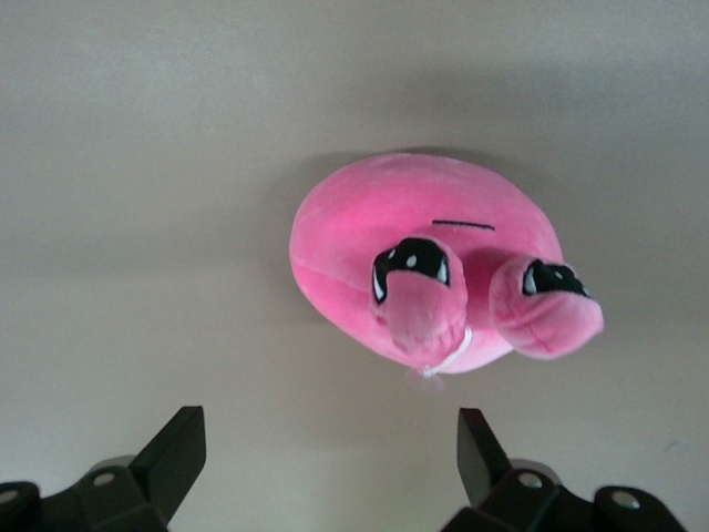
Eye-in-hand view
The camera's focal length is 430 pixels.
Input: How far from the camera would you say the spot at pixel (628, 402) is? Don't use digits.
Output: Forty-five centimetres
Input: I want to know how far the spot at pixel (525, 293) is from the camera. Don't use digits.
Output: Nineteen centimetres
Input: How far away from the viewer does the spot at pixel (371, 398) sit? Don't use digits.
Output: Forty-five centimetres
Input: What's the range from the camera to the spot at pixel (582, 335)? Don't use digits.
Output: Nineteen centimetres
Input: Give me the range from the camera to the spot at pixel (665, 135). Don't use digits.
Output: Thirty-four centimetres
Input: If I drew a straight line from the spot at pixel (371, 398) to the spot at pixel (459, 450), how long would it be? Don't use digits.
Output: Thirty-one centimetres
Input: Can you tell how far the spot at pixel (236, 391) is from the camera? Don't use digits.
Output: Forty-four centimetres
